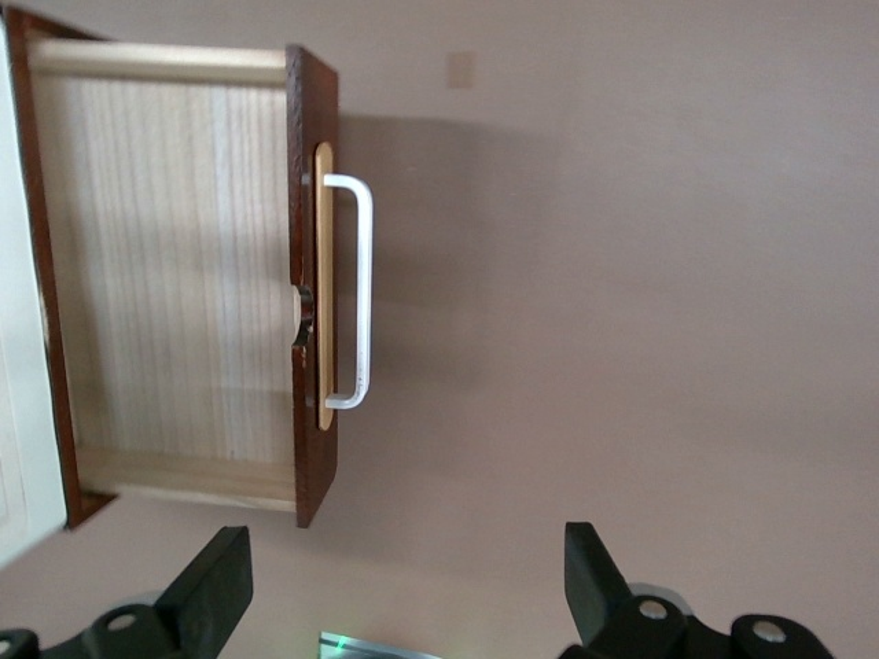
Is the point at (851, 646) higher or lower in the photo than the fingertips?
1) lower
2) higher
1
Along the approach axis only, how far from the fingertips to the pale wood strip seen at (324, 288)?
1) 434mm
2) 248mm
2
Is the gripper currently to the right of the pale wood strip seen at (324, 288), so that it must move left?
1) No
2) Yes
2
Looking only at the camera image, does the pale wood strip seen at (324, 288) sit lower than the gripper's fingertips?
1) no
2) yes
1
